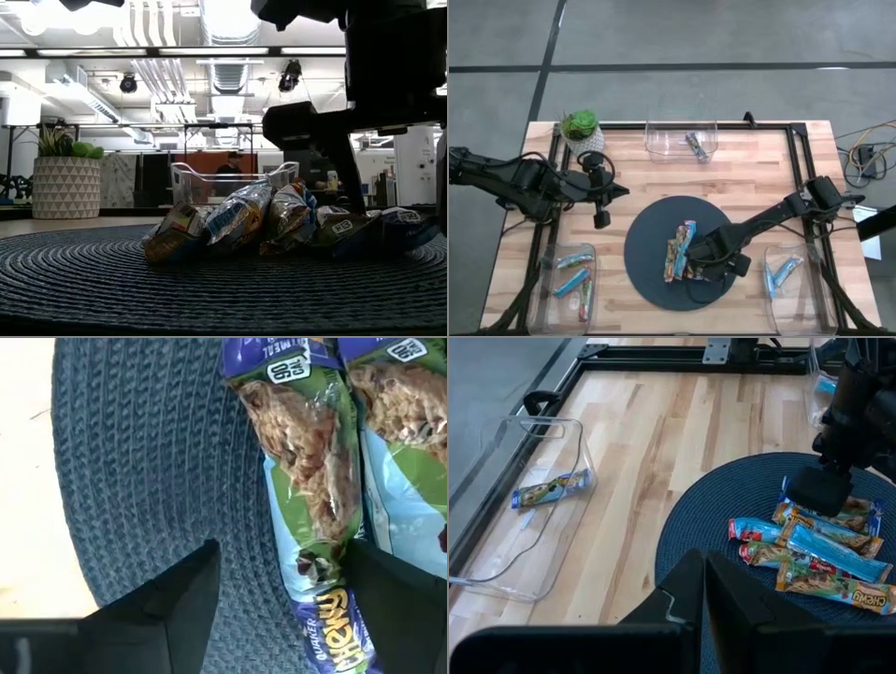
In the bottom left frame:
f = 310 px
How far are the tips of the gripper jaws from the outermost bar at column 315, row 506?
2.7 centimetres.
